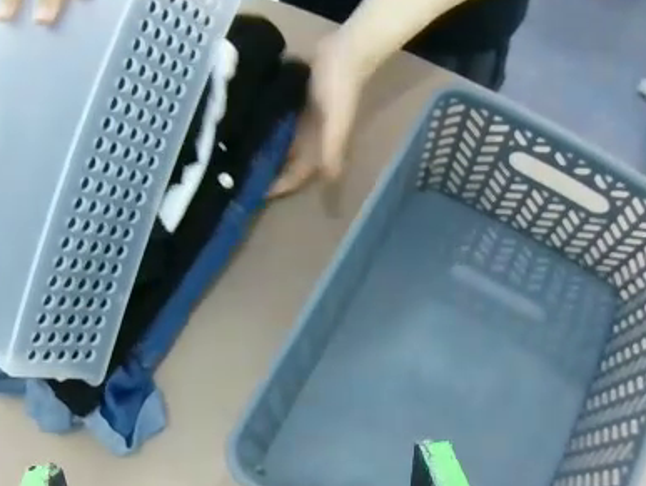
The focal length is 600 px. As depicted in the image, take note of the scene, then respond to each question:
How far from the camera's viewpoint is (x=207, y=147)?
16.11 inches

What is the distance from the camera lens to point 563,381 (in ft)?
1.473

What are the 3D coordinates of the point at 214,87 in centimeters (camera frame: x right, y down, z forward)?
(-7.2, -10.7, 40.3)

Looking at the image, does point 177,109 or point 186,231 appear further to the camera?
point 186,231

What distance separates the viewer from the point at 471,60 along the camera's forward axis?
29.30 inches

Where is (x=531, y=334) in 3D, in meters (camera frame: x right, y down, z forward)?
(0.168, 0.070, 0.465)

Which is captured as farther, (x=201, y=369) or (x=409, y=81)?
(x=409, y=81)

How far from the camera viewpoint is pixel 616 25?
1919mm

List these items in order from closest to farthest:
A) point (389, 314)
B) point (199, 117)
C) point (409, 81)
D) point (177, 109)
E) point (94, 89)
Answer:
point (94, 89) → point (177, 109) → point (199, 117) → point (389, 314) → point (409, 81)

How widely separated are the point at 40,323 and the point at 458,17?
555mm

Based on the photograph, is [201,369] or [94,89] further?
[201,369]

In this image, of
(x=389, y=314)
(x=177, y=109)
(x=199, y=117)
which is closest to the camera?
(x=177, y=109)

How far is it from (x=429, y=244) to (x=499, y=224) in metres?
0.068

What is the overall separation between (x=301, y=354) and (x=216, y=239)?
122 mm

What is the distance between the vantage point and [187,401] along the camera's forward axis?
43.2 cm

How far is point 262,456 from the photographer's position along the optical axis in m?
0.397

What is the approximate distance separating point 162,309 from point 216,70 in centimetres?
17.1

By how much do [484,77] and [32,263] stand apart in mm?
654

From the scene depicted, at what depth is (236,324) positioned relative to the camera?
46.0 centimetres

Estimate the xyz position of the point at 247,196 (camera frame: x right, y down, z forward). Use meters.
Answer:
(-0.056, -0.036, 0.458)

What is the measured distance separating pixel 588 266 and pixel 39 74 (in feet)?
1.446

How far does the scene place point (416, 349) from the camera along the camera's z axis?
454mm

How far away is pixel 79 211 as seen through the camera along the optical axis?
0.327 meters
